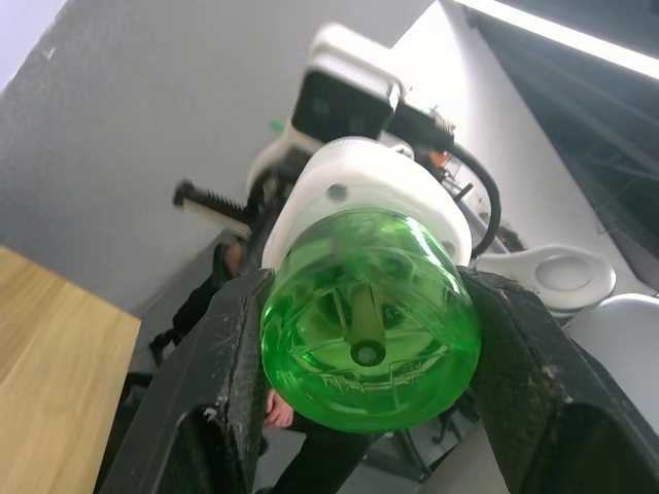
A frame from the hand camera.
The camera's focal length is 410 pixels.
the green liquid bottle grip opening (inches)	1.7
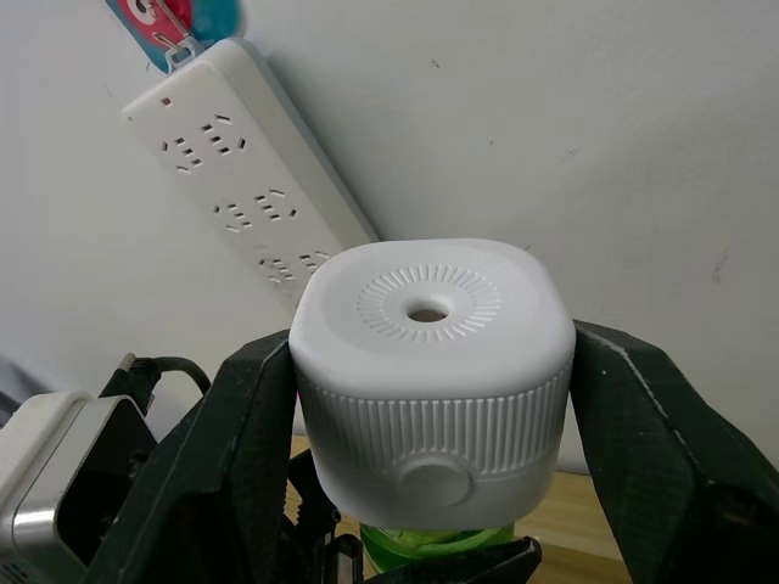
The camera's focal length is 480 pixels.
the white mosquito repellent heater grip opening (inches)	1.9
